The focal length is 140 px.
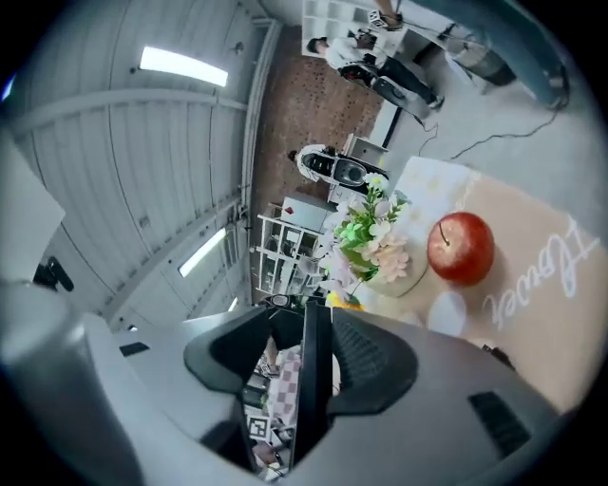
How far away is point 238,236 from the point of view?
3.70m

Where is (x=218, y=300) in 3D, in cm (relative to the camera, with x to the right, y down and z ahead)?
(-263.7, 194.3, 405.6)

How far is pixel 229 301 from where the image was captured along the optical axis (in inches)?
194.31

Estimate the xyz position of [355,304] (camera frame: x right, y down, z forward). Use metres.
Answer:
(0.102, 0.120, 0.246)

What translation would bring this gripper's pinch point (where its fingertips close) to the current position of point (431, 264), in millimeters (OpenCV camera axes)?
(159, -25, 26)

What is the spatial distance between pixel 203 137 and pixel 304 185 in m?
2.11

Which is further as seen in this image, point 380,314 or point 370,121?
point 370,121

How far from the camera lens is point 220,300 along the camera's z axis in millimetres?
4190

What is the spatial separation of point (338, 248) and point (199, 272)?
140.92 inches

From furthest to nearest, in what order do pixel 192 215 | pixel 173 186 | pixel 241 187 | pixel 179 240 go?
pixel 241 187
pixel 192 215
pixel 179 240
pixel 173 186

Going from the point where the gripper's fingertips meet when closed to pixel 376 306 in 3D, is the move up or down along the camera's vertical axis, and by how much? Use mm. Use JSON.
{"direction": "down", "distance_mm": 103}

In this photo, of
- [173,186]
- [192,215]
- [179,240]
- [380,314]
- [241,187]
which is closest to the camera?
[380,314]

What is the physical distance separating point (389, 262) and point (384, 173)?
7.889 feet

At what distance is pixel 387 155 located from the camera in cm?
202.2

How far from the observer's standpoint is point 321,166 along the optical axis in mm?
1871

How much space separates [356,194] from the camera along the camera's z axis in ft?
7.63

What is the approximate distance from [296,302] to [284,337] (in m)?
0.36

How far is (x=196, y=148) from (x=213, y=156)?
442 millimetres

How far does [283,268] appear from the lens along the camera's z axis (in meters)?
3.90

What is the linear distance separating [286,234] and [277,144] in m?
1.95

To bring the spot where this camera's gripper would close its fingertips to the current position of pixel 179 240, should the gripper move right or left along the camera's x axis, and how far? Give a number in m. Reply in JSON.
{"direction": "left", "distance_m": 1.917}

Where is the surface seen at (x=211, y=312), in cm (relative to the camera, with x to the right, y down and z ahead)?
(-274.9, 223.3, 371.3)

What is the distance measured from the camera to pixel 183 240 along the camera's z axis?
1912 mm

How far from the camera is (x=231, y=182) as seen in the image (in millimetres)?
2978

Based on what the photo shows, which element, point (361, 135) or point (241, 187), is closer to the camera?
point (361, 135)

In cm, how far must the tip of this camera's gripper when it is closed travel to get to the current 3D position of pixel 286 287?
450.0

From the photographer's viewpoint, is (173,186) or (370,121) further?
(370,121)
